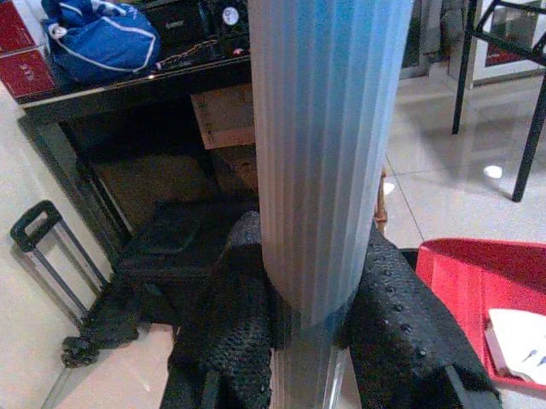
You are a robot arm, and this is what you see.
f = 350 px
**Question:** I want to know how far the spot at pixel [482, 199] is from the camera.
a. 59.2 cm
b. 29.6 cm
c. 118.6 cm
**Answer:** c. 118.6 cm

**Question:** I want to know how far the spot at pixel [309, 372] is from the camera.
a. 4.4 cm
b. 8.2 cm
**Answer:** b. 8.2 cm

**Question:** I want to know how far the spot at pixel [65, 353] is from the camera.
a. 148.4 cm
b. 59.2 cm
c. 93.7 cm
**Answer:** c. 93.7 cm

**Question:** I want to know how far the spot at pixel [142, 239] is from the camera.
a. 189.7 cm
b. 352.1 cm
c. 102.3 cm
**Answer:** c. 102.3 cm

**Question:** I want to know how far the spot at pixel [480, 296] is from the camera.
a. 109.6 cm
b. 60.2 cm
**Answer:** b. 60.2 cm

